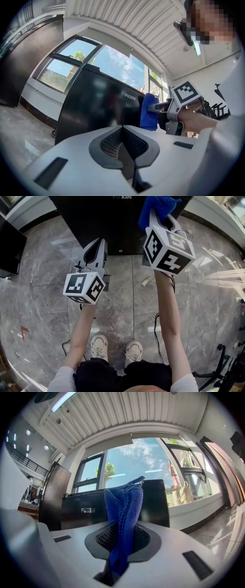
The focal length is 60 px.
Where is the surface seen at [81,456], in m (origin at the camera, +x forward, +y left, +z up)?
(1.587, 1.475, 1.194)

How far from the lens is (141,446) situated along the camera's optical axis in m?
1.252

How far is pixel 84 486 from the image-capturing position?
1.328 m

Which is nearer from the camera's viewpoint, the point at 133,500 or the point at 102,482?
the point at 133,500

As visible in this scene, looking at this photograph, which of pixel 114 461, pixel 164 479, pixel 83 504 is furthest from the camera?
pixel 114 461

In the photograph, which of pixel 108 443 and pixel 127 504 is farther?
pixel 108 443

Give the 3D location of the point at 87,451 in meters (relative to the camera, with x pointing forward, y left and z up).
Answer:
(1.641, 1.346, 1.430)

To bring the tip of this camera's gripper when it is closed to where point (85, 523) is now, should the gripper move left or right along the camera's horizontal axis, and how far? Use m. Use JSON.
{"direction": "left", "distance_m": 0.100}

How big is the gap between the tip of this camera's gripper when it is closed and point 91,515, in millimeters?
81

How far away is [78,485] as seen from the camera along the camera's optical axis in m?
1.330

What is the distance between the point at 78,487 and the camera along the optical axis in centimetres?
138.2

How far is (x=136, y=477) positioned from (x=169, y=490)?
0.683 metres

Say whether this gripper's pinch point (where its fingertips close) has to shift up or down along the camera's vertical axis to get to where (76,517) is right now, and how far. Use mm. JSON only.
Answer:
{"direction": "down", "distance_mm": 30}

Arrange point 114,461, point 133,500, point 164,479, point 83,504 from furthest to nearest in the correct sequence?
1. point 114,461
2. point 164,479
3. point 83,504
4. point 133,500

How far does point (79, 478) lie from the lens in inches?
56.94

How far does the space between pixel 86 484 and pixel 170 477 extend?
75.08 inches

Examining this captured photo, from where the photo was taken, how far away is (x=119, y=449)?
4.453 feet

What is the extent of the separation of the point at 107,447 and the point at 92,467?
679mm

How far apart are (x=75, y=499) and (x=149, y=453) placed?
1559 millimetres

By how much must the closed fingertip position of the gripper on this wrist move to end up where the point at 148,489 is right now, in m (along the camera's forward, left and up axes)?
(0.023, -0.064, 0.056)

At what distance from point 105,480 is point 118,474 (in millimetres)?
305

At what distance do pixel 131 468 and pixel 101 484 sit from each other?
0.709m

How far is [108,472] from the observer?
1.223 metres

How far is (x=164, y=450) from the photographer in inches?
43.57

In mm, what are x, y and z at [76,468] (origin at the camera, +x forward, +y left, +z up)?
(1405, 1477, 668)

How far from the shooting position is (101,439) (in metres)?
1.543

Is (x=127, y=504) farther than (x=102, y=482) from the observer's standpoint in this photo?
No
